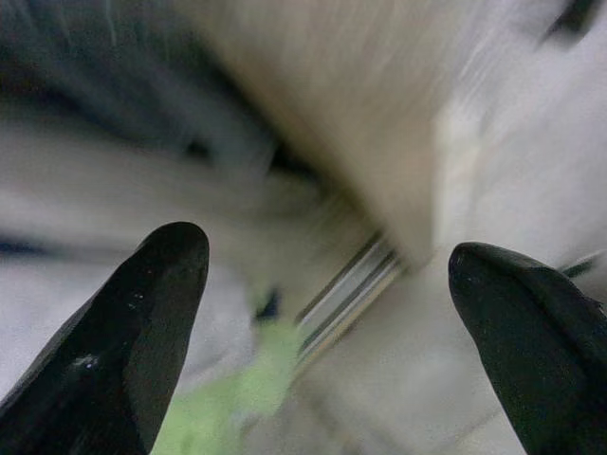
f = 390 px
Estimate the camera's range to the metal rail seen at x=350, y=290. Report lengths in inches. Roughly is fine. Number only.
24
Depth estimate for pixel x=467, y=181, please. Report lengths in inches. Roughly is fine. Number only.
26
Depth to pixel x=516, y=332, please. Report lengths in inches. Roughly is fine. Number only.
3
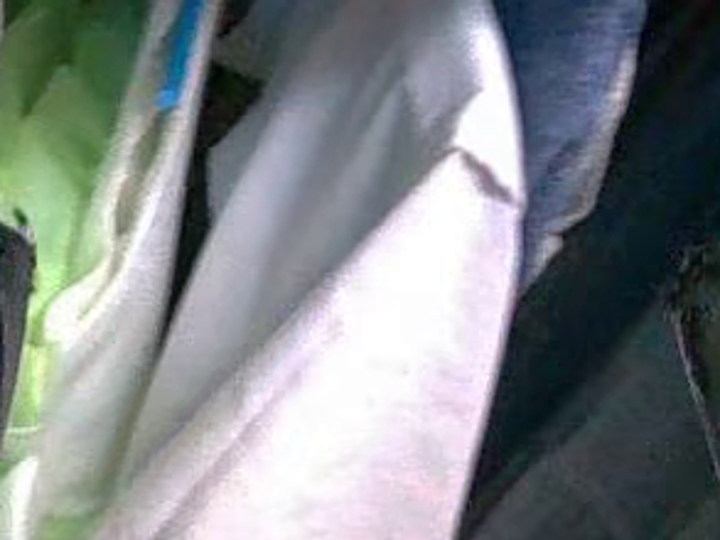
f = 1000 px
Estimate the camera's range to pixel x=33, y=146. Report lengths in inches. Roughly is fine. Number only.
12
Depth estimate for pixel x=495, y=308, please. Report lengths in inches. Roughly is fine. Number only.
10
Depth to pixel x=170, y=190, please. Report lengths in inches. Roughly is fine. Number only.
12
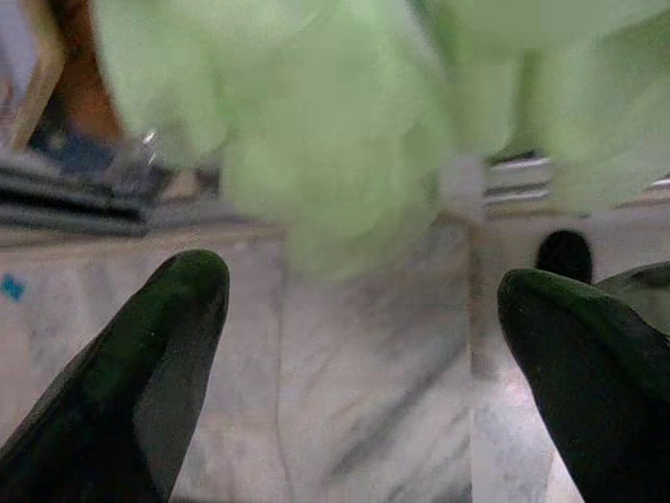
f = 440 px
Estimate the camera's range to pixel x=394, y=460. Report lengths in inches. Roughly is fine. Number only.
26
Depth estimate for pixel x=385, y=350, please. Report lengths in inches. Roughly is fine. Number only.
26
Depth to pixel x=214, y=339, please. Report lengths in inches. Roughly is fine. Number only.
4
